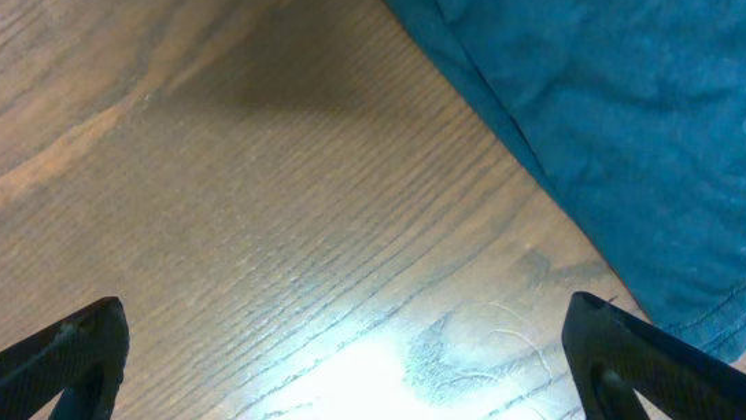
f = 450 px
gripper-frame up/down to the navy garment at <620, 63>: up 2.7 cm
camera-to-navy garment at <620, 63> distance: 22.8 cm
side offset from the jaws to the navy garment at <620, 63>: right 14.3 cm
